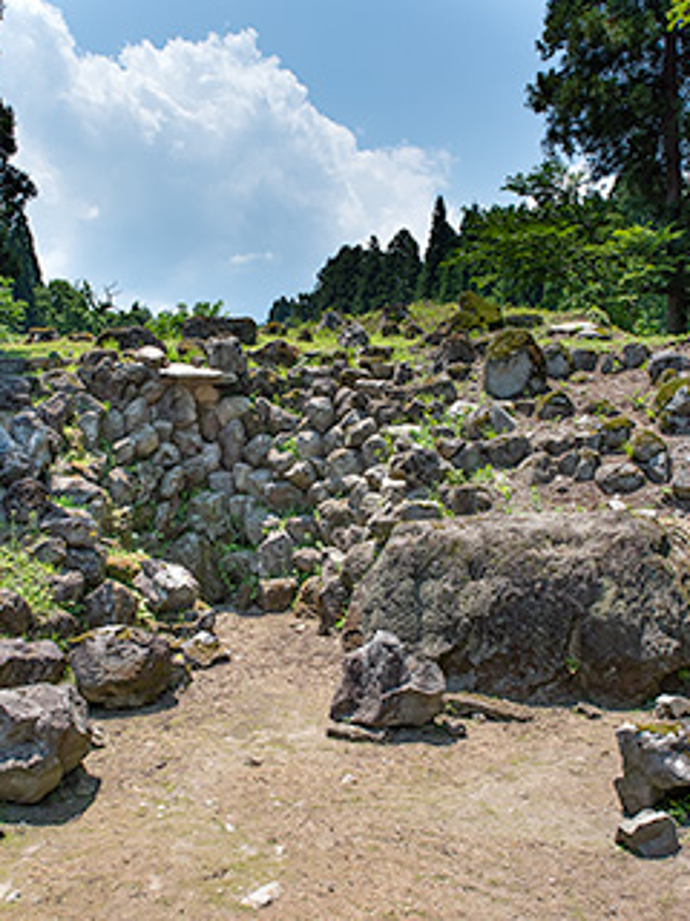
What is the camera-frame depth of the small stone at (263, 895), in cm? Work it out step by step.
Opposite edges: (242, 904), (280, 885)
Physical size parallel to the image plane: about 18.9 cm
Apparent size = sqrt((280 - 242)^2 + (904 - 885)^2) = 42 px
Focal length: about 760 px
Depth = focal length * physical size / apparent size = 760 * 18.9 / 42 = 342.0 cm
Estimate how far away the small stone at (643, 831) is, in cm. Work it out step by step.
Opposite edges: (614, 835), (678, 835)
Physical size parallel to the image plane: about 31.3 cm
Apparent size = 678 - 614 = 64 px
Depth = focal length * physical size / apparent size = 760 * 31.3 / 64 = 371.7 cm
